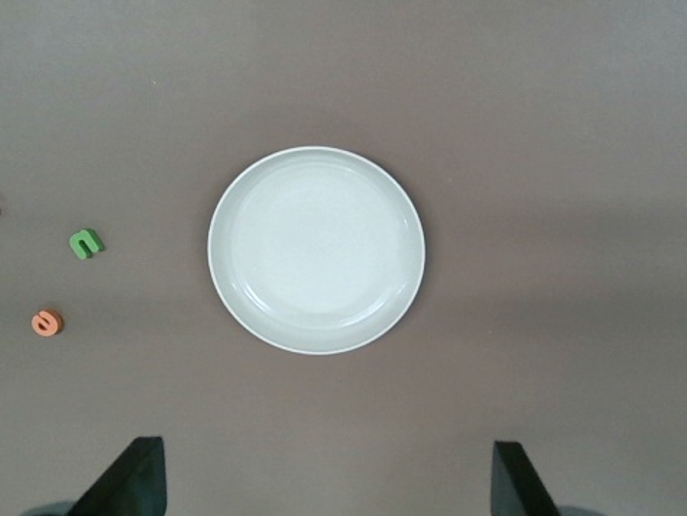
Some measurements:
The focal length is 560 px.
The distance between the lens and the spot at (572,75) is 48 centimeters.
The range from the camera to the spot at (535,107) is 49 centimeters.
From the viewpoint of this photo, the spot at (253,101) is 50 centimeters away.
